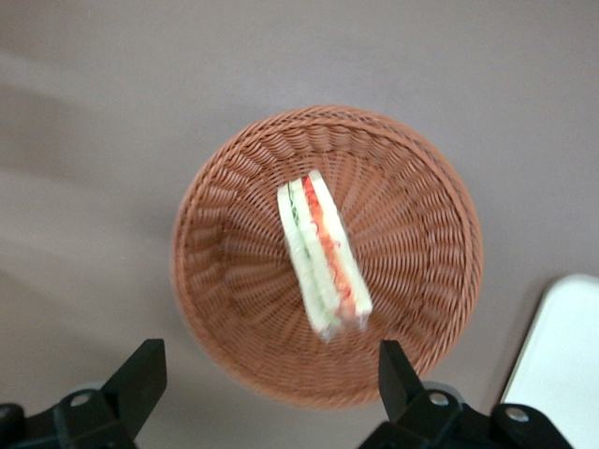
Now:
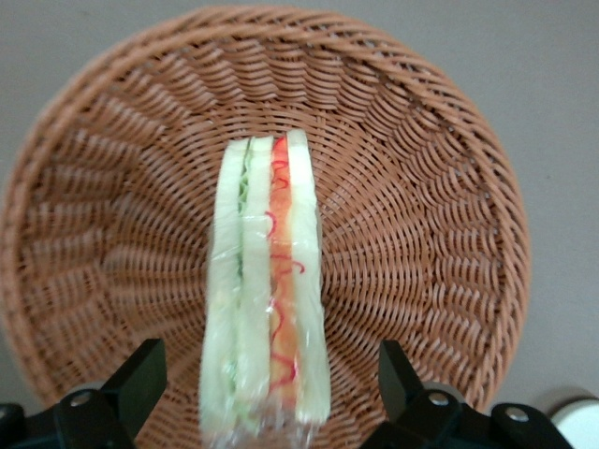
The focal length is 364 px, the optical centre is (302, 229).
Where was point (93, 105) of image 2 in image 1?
[203, 194]
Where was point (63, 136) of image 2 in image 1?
[192, 216]
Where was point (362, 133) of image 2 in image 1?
[352, 157]
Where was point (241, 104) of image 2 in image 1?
[276, 164]
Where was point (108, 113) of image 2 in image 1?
[210, 196]
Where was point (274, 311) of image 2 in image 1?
[331, 268]
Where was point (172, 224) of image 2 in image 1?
[258, 246]
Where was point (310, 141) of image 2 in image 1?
[322, 173]
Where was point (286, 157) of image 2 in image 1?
[312, 187]
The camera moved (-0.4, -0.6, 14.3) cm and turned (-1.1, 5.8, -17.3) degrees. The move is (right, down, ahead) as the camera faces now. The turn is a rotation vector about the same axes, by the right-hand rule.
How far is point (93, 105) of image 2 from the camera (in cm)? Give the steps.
Match in image 1: (203, 194)
Lens distortion: small
Without the rotation = (203, 194) rotated by (1.1, -5.8, 17.3) degrees = (179, 151)
Shift in x = 179 - 93 = 86 px
Pixels from centre = 179 - 302 = -123 px
Depth = (focal length * move right - pixels from centre * move ahead) / shift = (364 * (-0.4) - (-123) * 14.3) / 86 = (-145.6 - (-1758.9)) / 86 = 1613.3 / 86 = 18.8 cm
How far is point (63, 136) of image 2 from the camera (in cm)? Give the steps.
Match in image 1: (192, 216)
Lens distortion: small
Without the rotation = (192, 216) rotated by (1.1, -5.8, 17.3) degrees = (161, 169)
Shift in x = 161 - 63 = 98 px
Pixels from centre = 161 - 302 = -141 px
Depth = (focal length * move right - pixels from centre * move ahead) / shift = (364 * (-0.4) - (-141) * 14.3) / 98 = (-145.6 - (-2016.3)) / 98 = 1870.7 / 98 = 19.1 cm
